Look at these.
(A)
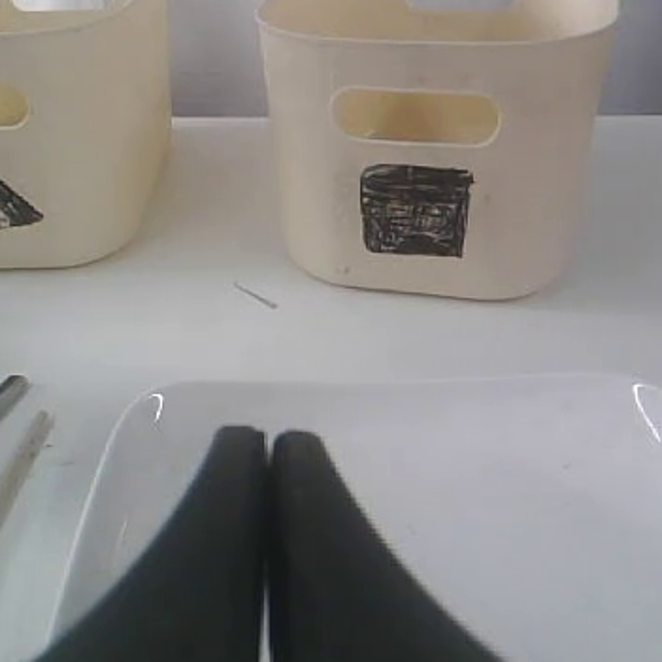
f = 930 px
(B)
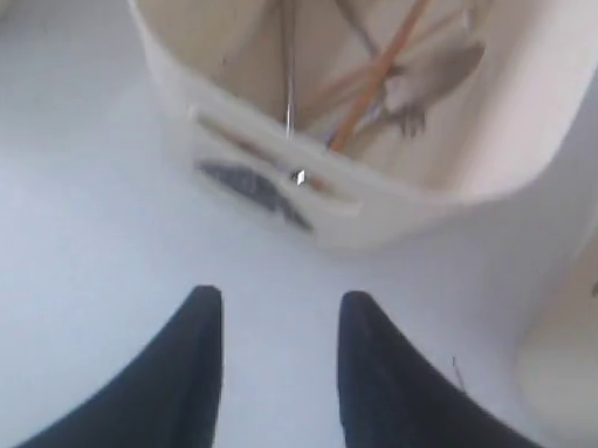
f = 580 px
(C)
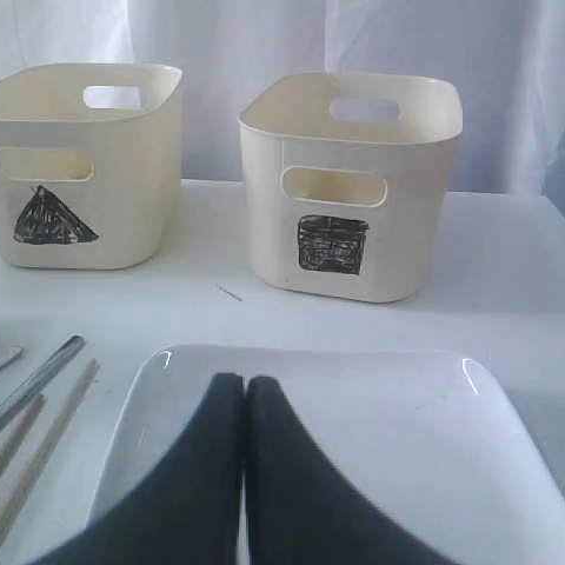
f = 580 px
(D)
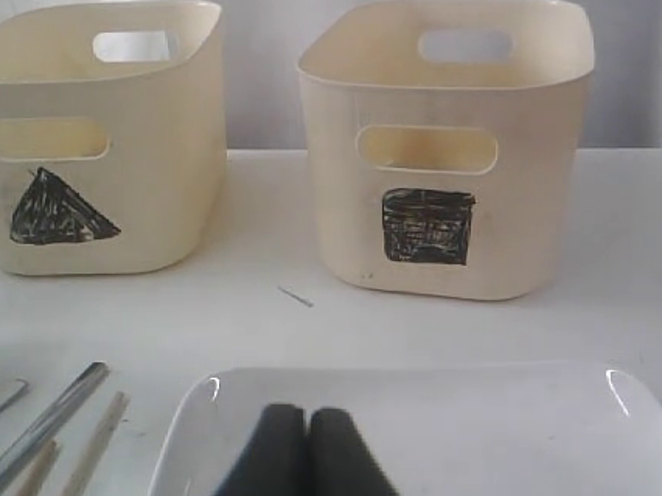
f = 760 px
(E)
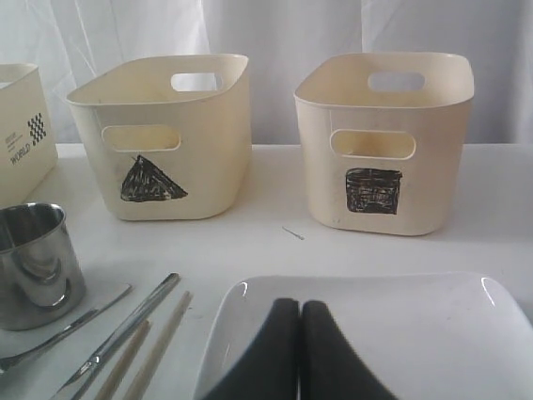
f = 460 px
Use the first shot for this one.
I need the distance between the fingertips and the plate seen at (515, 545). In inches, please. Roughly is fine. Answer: 11
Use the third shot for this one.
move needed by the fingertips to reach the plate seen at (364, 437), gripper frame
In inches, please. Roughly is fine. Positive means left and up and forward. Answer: -3, -7, 8
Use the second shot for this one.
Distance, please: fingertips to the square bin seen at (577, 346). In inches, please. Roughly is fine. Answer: 9
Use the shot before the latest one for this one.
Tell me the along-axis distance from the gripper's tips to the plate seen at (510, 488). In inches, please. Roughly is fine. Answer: 8
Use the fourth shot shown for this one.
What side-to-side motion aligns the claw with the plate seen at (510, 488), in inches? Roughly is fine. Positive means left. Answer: -4
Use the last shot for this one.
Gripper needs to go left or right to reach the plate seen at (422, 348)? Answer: right
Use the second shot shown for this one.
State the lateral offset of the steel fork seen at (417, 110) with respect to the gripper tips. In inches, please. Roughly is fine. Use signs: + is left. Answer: -3
